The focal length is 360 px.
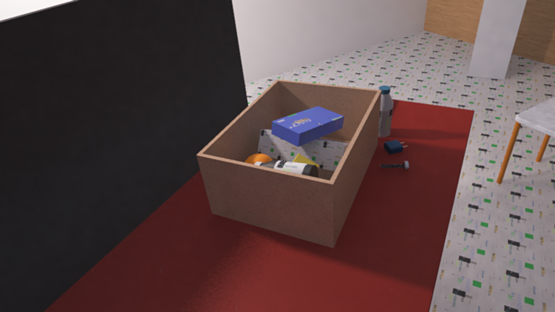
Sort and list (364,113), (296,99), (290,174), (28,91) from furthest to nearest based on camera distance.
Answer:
(296,99)
(364,113)
(28,91)
(290,174)

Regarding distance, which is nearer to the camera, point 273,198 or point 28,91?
point 273,198

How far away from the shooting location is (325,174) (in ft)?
3.08

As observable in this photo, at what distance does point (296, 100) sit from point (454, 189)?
479mm

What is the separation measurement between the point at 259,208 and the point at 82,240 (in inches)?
22.24

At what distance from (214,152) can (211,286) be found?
284 mm

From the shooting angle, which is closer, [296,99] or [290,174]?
[290,174]

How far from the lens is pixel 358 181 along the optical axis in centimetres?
87.2

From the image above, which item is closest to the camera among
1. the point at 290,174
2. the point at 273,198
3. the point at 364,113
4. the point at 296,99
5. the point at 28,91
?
the point at 290,174

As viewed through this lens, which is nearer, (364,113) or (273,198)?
(273,198)

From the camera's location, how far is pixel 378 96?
912mm

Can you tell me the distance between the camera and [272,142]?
899 millimetres

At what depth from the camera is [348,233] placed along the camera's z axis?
30.42 inches

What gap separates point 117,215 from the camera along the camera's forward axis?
1.09 m

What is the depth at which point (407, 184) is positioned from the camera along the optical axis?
2.899ft

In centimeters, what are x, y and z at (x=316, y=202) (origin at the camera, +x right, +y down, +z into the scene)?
(7.5, 8.9, 69.1)

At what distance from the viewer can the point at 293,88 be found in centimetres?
103.7

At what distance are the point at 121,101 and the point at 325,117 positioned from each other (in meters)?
0.58

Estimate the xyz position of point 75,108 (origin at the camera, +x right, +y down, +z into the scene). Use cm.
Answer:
(-50.6, -11.9, 90.8)

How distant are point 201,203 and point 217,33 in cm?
70.8

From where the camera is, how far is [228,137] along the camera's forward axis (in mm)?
853

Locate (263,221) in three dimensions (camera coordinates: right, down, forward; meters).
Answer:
(-0.031, 0.143, 0.795)

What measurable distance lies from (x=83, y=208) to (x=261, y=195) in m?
0.55
